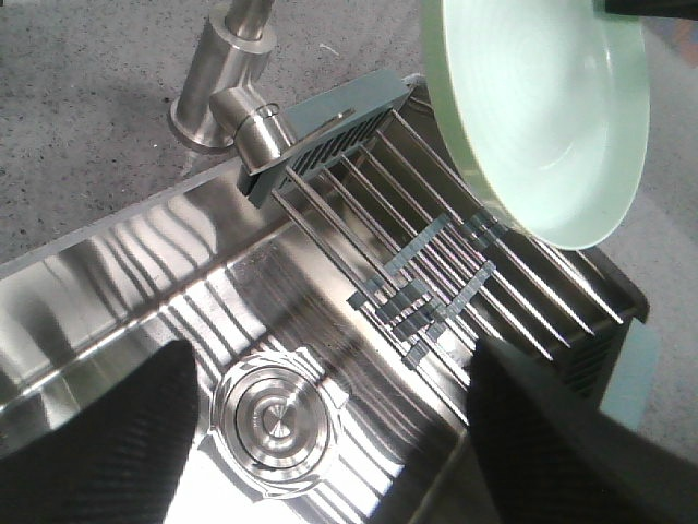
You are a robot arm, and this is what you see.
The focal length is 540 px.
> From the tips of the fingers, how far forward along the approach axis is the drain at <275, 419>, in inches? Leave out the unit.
13.1
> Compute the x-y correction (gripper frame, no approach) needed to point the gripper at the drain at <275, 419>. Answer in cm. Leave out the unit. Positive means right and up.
-5.8, -29.2
